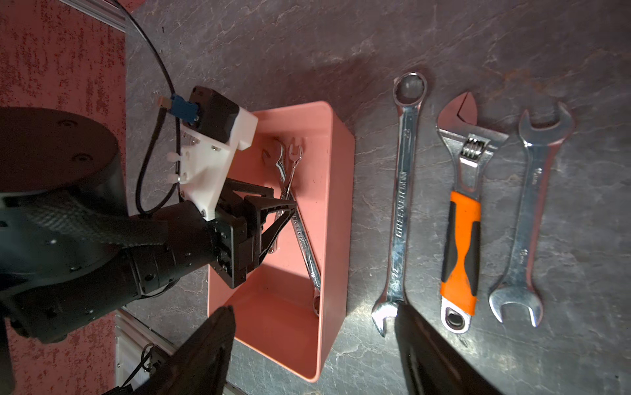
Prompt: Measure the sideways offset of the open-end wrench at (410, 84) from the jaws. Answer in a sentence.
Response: The lateral offset of the open-end wrench at (410, 84) from the gripper fingertips is 0.102 m to the right.

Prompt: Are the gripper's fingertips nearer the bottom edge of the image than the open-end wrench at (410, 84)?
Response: Yes.

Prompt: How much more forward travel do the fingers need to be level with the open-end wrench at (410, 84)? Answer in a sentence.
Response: The forward offset of the open-end wrench at (410, 84) from the gripper's fingertips along the gripper's axis is 0.194 m.

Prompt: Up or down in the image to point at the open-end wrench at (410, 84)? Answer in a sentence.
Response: Aiming the end effector at the open-end wrench at (410, 84) requires, in the camera image, a move up.

